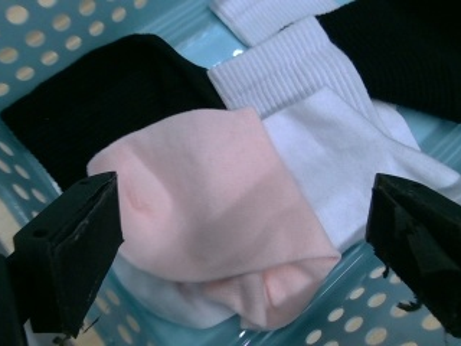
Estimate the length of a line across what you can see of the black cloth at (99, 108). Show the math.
Physical span ≈ 10.0 cm
Opposite edges: (26, 146), (191, 63)
Span in the image = √((191 - 26)² + (146 - 63)²) = 185 px
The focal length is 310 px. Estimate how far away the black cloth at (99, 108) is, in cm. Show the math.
Depth = focal length · physical span / span in the image = 310 · 10.0 / 185 = 16.8 cm
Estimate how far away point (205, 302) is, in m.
0.150
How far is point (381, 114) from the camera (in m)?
0.180
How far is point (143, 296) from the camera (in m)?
0.152
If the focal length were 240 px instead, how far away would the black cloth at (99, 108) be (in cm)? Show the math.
Depth = focal length · physical span / span in the image = 240 · 10.0 / 185 = 13.0 cm
